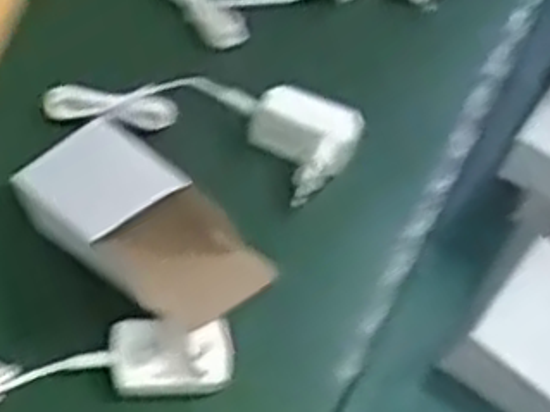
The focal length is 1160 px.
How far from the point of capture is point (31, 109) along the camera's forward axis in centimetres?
70.5

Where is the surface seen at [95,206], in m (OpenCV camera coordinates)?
(-0.097, 0.000, 0.622)

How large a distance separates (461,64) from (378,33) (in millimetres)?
61

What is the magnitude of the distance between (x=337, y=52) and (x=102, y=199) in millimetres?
290

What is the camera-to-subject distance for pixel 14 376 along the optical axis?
597 mm

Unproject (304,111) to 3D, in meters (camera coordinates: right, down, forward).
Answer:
(0.016, -0.056, 0.703)

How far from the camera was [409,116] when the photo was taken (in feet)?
2.78

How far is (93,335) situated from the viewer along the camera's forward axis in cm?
63.9

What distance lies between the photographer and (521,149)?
2.200 feet

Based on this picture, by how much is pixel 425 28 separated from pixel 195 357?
1.089ft

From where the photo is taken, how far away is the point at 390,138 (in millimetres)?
855

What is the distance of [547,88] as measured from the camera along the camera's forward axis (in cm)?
68.7

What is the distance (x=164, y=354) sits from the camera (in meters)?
0.61

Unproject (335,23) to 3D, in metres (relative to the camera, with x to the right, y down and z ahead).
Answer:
(0.042, -0.131, 0.853)

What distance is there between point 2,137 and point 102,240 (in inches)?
4.72

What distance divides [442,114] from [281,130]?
6.80 inches

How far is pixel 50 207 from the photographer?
628 mm
